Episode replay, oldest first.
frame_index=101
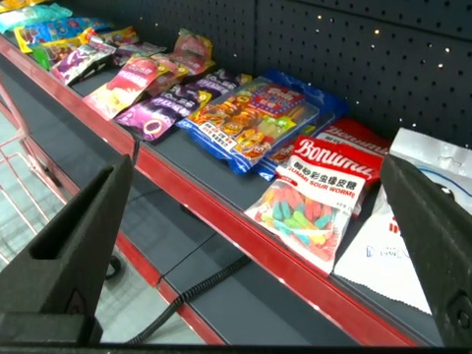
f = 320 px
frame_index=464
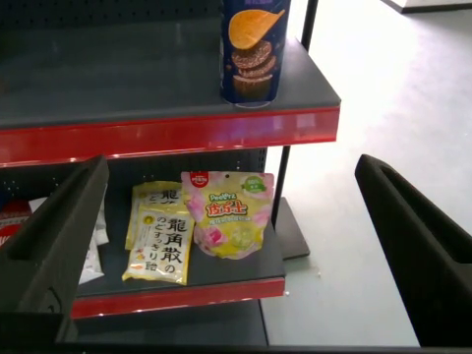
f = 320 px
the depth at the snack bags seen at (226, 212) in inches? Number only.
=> 25.4
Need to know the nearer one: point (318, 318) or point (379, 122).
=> point (318, 318)
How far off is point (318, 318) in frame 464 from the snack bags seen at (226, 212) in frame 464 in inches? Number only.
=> 29.1
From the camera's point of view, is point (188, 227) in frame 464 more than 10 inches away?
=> Yep
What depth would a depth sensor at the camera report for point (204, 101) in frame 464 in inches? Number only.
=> 14.6
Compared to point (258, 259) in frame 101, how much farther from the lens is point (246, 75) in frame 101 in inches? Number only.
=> 8.9
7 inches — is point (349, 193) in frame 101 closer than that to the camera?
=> Nope
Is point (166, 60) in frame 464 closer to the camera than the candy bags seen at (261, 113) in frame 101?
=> Yep
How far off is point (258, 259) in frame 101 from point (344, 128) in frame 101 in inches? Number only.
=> 11.0
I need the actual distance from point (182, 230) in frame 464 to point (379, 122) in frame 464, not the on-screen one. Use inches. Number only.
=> 65.5
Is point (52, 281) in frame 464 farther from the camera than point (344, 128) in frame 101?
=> Nope
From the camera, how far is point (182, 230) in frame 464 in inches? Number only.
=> 28.7
